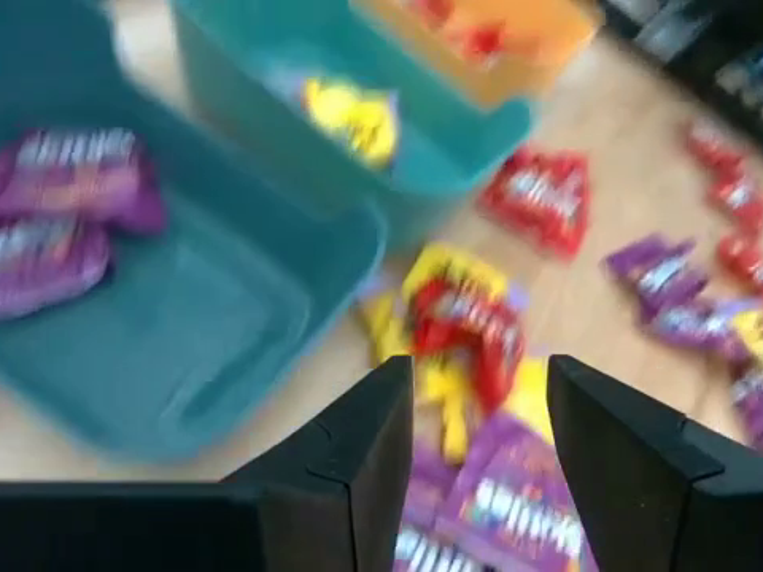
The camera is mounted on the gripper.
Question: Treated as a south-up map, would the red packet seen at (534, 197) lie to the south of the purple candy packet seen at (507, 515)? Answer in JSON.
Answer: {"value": "yes"}

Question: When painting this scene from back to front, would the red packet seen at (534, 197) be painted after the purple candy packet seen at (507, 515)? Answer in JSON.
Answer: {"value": "no"}

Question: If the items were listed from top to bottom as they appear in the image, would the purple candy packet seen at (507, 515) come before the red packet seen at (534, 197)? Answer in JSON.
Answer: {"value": "no"}

